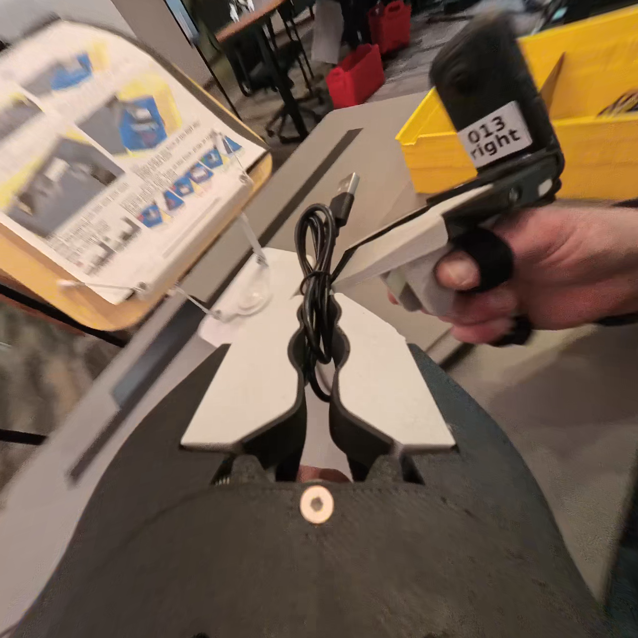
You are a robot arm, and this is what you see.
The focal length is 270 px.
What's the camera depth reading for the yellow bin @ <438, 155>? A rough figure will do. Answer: 38 centimeters
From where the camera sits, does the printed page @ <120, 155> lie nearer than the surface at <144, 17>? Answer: yes
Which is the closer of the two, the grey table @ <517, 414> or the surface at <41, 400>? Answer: the grey table @ <517, 414>
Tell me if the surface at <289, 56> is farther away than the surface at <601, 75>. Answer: yes
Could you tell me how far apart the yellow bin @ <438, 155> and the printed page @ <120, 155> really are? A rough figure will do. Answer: 42 centimeters
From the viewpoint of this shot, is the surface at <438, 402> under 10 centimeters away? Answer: yes
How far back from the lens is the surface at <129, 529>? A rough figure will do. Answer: 5 centimeters
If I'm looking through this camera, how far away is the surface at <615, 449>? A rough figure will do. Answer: 21 centimeters
